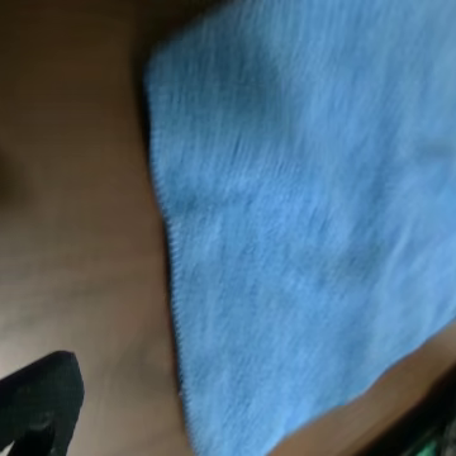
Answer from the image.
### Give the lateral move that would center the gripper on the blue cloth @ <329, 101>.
That's 3.2 cm right.

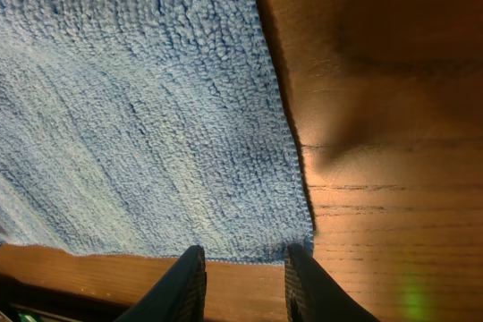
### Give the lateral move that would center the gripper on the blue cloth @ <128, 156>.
That's 5.4 cm left.

